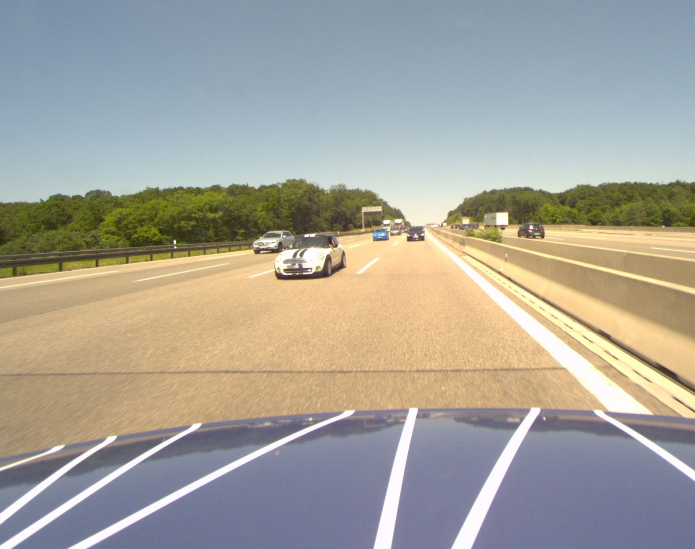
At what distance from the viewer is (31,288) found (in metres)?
14.2

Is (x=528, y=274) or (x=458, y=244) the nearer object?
(x=528, y=274)

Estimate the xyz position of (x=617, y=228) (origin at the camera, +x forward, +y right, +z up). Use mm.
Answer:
(37676, 32327, 5227)

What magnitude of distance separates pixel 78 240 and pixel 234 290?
291ft

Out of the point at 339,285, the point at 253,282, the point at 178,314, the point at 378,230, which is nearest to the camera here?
the point at 178,314

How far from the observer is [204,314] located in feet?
26.3

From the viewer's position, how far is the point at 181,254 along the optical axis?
30668 mm

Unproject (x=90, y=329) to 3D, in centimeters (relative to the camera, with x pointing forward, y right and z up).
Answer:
(751, -438, -90)

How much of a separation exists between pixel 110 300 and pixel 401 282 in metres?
7.44

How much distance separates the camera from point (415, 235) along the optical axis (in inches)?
1364

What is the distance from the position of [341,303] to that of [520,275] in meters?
4.31

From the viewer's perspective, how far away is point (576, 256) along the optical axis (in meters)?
8.72

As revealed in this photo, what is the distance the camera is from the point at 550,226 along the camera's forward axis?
88.6 feet

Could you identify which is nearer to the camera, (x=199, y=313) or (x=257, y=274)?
(x=199, y=313)

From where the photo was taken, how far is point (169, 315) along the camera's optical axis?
8251 mm

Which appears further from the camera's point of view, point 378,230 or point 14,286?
point 378,230

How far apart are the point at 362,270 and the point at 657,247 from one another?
16119 millimetres

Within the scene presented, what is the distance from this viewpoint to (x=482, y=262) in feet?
41.7

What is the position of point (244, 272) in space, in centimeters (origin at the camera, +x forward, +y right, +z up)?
(1545, -387, 16)

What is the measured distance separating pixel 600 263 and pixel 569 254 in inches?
71.5

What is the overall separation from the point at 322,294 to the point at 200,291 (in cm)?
375

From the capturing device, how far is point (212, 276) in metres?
14.9

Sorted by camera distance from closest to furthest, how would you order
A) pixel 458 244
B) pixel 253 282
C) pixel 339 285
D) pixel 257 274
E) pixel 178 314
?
pixel 178 314 → pixel 339 285 → pixel 253 282 → pixel 257 274 → pixel 458 244
